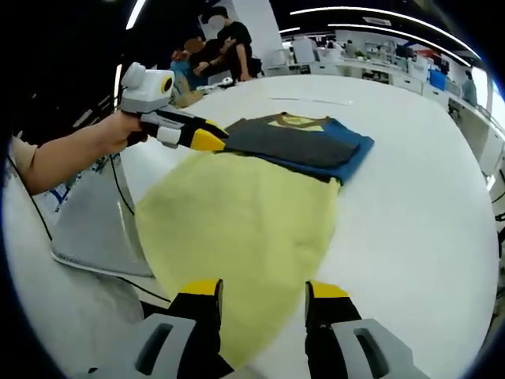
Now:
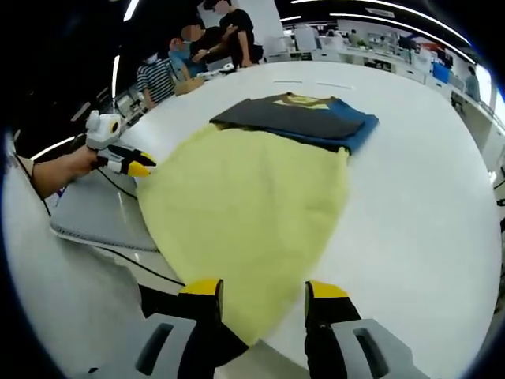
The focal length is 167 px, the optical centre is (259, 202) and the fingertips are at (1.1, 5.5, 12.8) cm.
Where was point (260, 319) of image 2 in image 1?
[248, 343]
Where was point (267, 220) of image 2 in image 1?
[256, 254]
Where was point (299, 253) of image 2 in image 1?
[287, 286]
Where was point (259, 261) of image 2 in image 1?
[248, 292]
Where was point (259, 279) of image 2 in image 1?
[248, 308]
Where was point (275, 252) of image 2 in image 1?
[264, 284]
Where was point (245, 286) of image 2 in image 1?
[235, 314]
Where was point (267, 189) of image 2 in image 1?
[258, 223]
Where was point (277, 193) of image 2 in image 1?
[267, 228]
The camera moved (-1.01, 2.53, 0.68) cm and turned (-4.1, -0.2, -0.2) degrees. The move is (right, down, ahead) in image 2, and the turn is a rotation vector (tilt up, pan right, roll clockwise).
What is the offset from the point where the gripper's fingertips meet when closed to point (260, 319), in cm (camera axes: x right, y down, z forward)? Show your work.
In image 1: (248, 343)
Lens distortion: too large to triangulate
Depth ≈ 11.3 cm
Right of the camera ≈ 0.1 cm
Down from the camera ≈ 9.6 cm
Offset = (right, down, depth) − fingertips = (0.1, 9.6, 11.3) − (1.1, 5.5, 12.8) = (-1.0, 4.1, -1.5) cm
Between the fingers? no
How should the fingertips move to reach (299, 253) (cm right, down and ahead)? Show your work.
In image 1: (287, 286)
Lens distortion: too large to triangulate
Depth ≈ 14.1 cm
Right of the camera ≈ 3.6 cm
Down from the camera ≈ 4.5 cm
Offset = (right, down, depth) − fingertips = (3.6, 4.5, 14.1) − (1.1, 5.5, 12.8) = (2.5, -1.0, 1.3) cm
Between the fingers? maybe
